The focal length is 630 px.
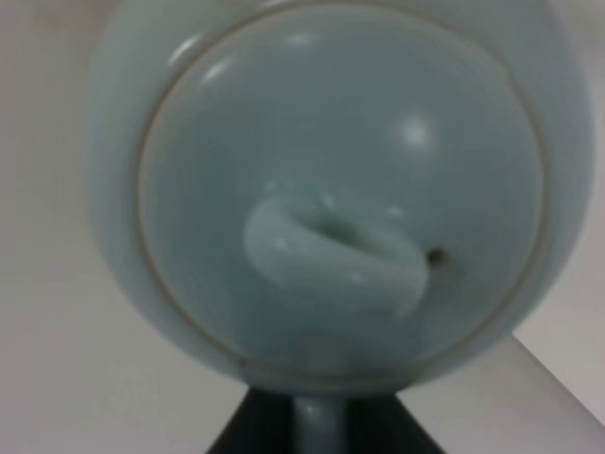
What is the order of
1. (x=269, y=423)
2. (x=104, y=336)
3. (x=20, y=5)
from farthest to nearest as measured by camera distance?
1. (x=104, y=336)
2. (x=20, y=5)
3. (x=269, y=423)

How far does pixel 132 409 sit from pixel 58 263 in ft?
0.278

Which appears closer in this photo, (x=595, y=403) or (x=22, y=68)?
(x=22, y=68)

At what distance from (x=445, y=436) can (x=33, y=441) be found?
217mm

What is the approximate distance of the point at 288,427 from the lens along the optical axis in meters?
0.095

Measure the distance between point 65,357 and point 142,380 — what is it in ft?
0.124

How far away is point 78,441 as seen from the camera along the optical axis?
1.056ft

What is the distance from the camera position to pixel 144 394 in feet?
1.026

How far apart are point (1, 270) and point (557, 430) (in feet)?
0.967

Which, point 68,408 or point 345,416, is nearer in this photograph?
point 345,416

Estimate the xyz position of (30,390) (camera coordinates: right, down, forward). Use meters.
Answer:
(-0.133, 0.080, 0.311)

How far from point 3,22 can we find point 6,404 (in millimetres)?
184

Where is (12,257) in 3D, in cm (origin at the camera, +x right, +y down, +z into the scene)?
(-12.8, 1.4, 28.1)

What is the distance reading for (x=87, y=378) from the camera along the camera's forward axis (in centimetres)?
30.9

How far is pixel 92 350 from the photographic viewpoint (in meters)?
0.303

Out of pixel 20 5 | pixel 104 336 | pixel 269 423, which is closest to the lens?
pixel 269 423

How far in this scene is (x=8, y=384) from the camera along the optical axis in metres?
0.310

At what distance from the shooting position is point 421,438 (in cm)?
9.0

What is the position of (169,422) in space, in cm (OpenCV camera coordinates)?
(-6.7, 9.8, 31.8)

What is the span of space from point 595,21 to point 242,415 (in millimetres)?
143

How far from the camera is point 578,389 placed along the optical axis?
1.116 feet

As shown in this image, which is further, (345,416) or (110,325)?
(110,325)

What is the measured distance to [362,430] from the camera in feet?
0.314
